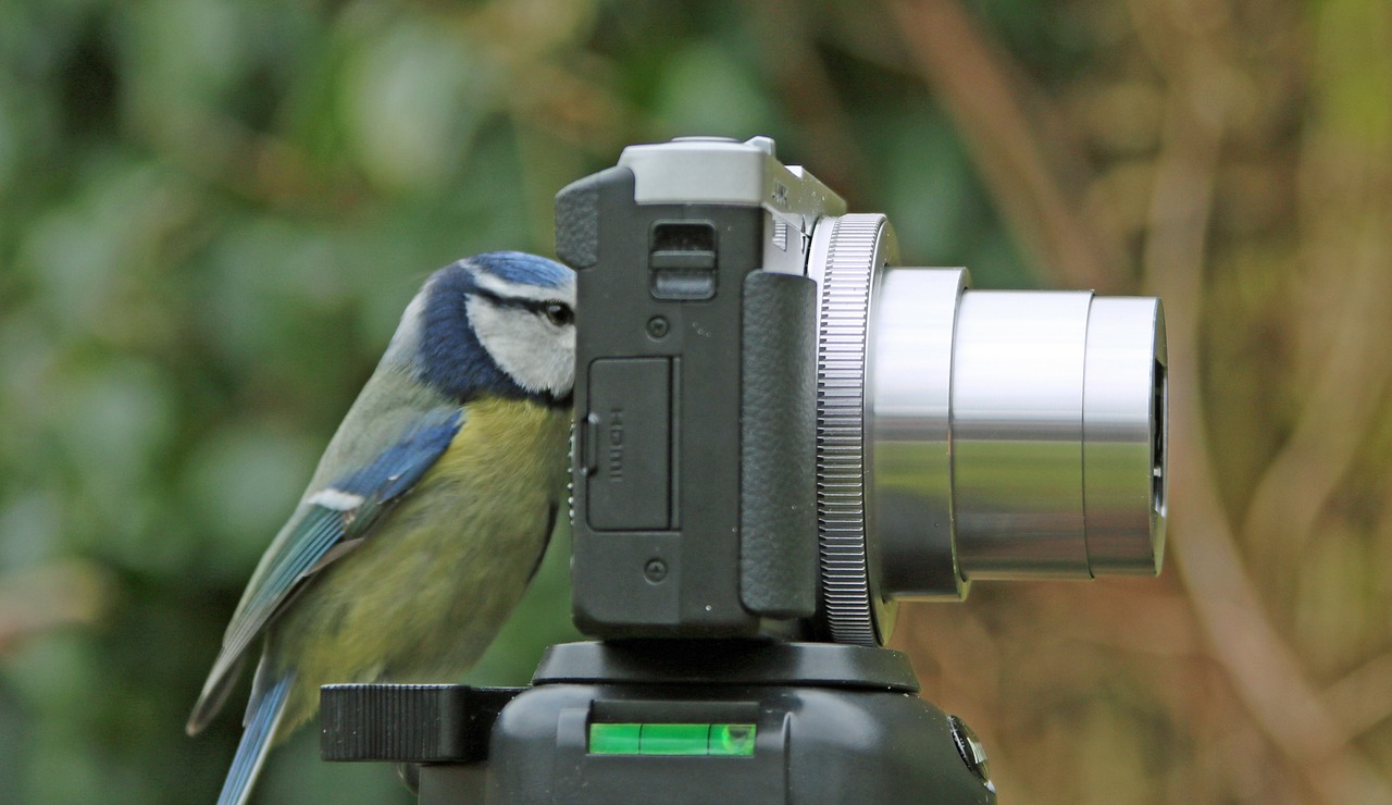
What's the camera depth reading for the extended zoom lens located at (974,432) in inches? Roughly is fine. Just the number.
13

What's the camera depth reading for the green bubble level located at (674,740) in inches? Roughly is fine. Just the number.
12

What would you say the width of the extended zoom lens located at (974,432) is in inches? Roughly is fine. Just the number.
2

